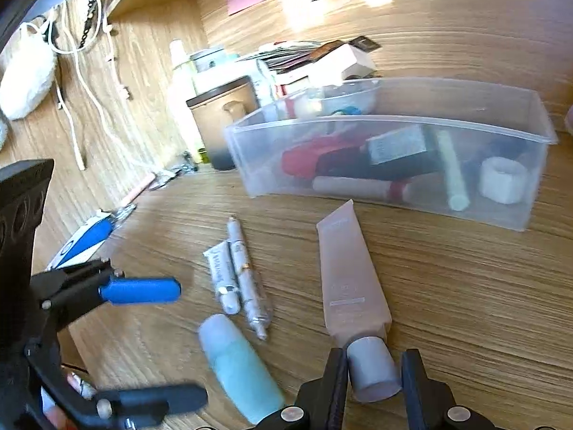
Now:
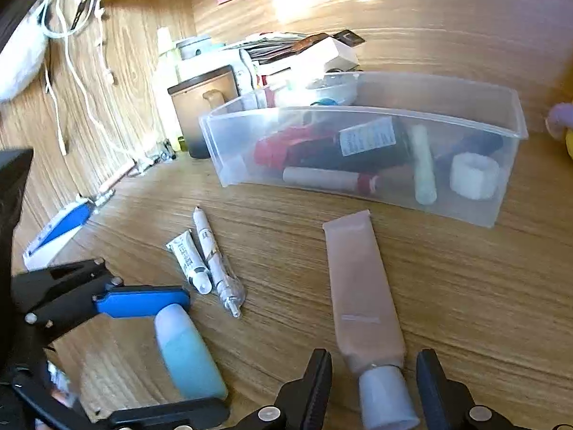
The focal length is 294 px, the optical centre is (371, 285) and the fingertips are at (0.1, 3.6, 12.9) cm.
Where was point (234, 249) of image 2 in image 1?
[269, 261]
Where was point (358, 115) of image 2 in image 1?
[383, 123]
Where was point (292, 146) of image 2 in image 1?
[320, 155]
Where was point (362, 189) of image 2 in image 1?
[394, 197]
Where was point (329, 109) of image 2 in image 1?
[354, 118]
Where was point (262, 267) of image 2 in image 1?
[299, 278]
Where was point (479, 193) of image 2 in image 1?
[509, 197]
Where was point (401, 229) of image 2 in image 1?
[438, 236]
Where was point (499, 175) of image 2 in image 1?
[527, 178]
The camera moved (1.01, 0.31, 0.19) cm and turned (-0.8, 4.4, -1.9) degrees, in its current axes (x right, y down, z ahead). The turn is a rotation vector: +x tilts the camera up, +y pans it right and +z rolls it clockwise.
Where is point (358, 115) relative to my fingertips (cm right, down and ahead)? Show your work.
Match in image 1: (383, 123)
Lens distortion: too large to triangulate
Depth by eye ≈ 15.9 cm
Right of the camera ≈ -0.8 cm
Down from the camera ≈ -10.4 cm
Offset = (right, down, depth) - fingertips = (-0.8, -10.4, 15.9) - (0.1, 3.6, 12.9) = (-0.9, -14.0, 3.0) cm
Between the fingers? no
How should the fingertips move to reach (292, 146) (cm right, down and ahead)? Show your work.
Match in image 1: (320, 155)
Lens distortion: too large to triangulate
Depth by eye ≈ 19.7 cm
Right of the camera ≈ -6.0 cm
Down from the camera ≈ -10.5 cm
Offset = (right, down, depth) - fingertips = (-6.0, -10.5, 19.7) - (0.1, 3.6, 12.9) = (-6.1, -14.1, 6.8) cm
Between the fingers? no
